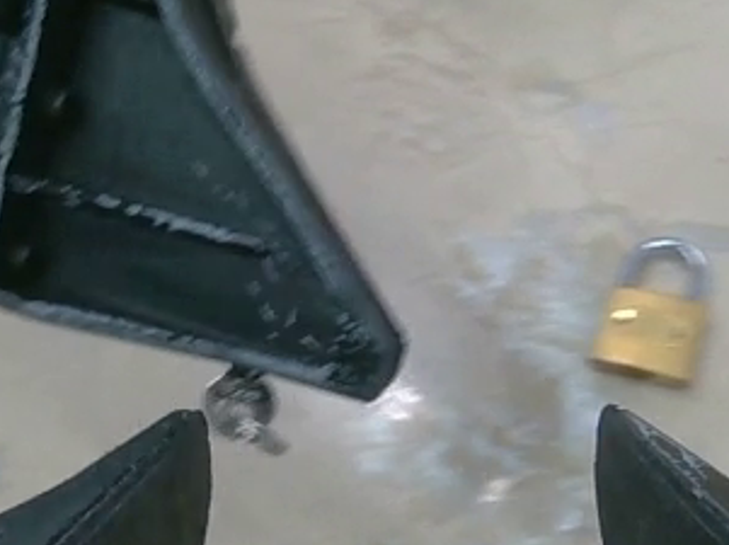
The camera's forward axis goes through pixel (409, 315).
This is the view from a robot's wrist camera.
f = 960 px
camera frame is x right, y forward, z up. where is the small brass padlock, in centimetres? (8.8, 34.8, -0.3)
